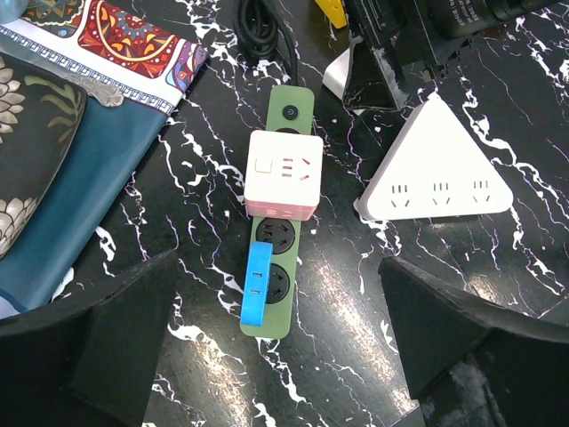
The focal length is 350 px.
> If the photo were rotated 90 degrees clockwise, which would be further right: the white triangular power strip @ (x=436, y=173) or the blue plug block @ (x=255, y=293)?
The white triangular power strip
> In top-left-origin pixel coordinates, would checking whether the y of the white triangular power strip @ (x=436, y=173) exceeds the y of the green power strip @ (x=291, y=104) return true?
Yes
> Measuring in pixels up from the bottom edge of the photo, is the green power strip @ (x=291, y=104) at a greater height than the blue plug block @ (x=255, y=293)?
Yes
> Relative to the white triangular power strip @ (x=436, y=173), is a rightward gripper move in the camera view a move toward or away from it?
Toward
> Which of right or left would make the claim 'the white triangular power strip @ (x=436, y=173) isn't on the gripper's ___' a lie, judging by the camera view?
Right
